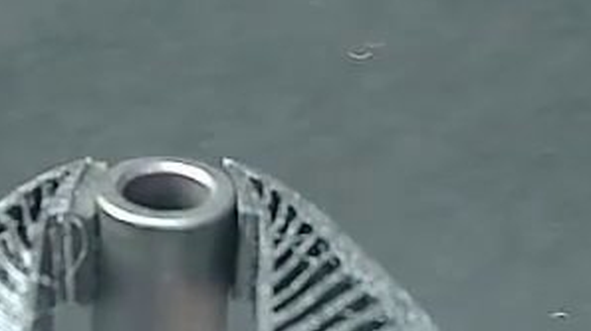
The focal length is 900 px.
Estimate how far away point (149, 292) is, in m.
0.120
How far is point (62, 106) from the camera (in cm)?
28.8
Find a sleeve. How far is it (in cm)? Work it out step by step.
Pixel: (163, 320)
Edge pixels: (94, 304), (227, 306)
Apparent span = √((227 − 94)² + (306 − 304)²) = 133 px
Physical span ≈ 1.9 cm
Depth = focal length × physical span / apparent span = 900 × 1.9 / 133 = 12.9 cm
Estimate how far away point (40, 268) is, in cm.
10.7
